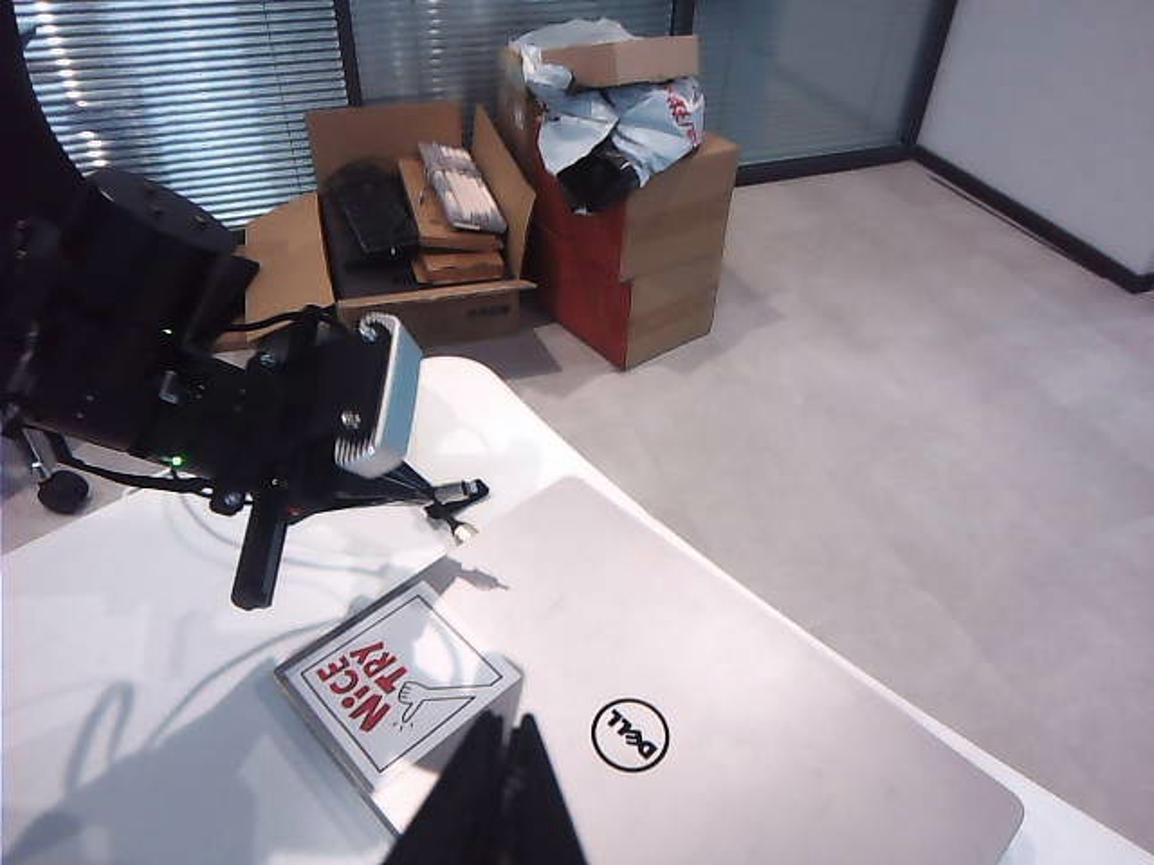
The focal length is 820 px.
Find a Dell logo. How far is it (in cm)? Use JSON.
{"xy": [631, 730], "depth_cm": 42.4}
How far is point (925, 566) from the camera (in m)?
1.426
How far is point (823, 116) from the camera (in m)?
2.624
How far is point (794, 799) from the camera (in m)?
0.399
